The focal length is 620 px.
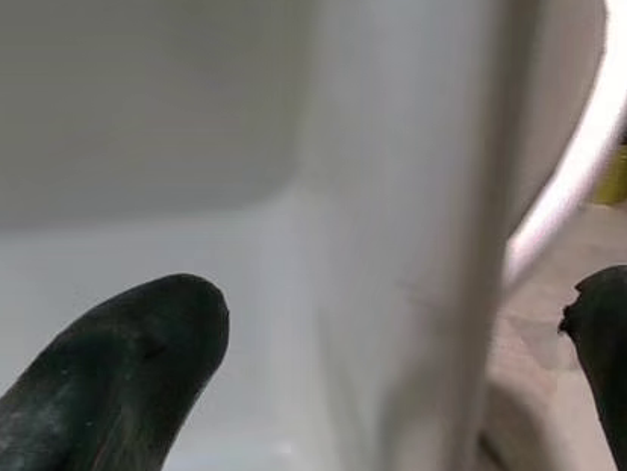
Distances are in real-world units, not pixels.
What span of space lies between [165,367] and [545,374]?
105.7 centimetres

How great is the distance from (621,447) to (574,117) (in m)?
0.238

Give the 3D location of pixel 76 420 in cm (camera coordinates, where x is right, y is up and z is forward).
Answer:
(-2.4, -1.9, 6.2)

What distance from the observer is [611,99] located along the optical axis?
0.275 m

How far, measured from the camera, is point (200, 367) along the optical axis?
84 millimetres

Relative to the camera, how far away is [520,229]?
265 mm

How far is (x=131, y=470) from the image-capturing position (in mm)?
68

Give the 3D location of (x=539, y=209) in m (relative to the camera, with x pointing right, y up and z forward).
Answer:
(0.097, 0.011, 0.263)

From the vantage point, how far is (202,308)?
9.4 centimetres

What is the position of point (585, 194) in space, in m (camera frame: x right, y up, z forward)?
(0.119, 0.018, 0.267)

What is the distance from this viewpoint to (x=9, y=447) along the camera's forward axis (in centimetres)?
5.7

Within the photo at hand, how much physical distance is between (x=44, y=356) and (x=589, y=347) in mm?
77

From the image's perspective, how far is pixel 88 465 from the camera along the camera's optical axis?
0.062 metres

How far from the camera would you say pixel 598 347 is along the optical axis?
0.090m

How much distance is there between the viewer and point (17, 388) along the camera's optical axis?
68mm
